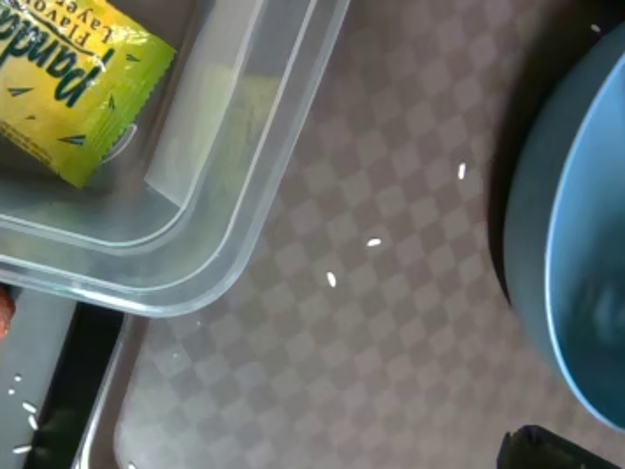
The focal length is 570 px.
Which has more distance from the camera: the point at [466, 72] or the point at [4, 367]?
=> the point at [466, 72]
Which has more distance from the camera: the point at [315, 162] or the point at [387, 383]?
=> the point at [387, 383]
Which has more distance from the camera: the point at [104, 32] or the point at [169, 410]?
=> the point at [169, 410]
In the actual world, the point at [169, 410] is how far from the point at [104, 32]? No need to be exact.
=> 15 centimetres
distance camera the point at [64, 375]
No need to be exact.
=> 20 centimetres
